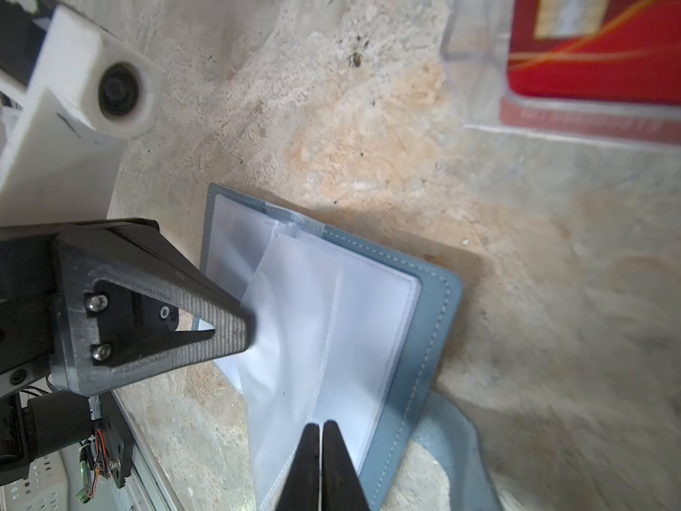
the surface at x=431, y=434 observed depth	104 millimetres
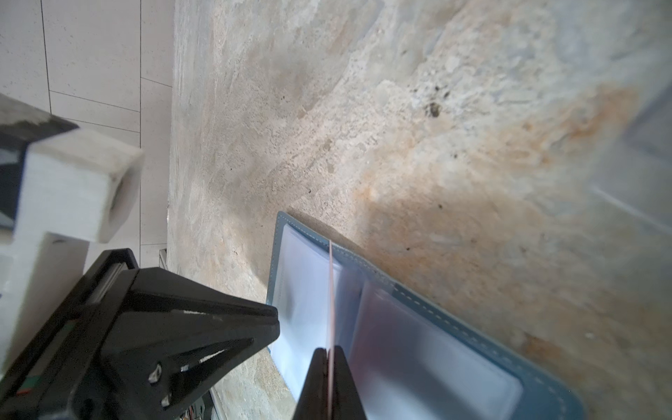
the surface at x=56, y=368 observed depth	87 millimetres
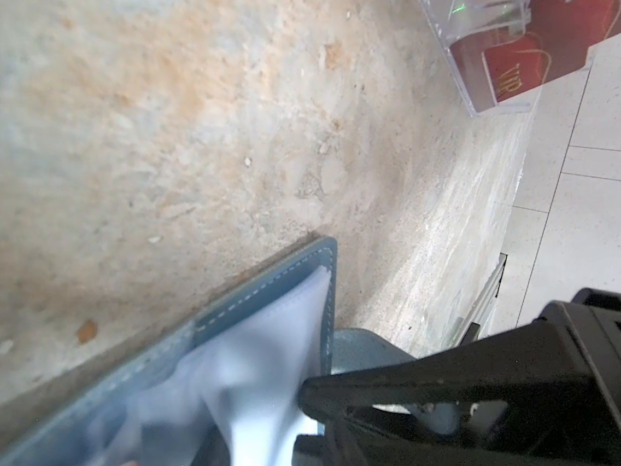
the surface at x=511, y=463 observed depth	91 millimetres
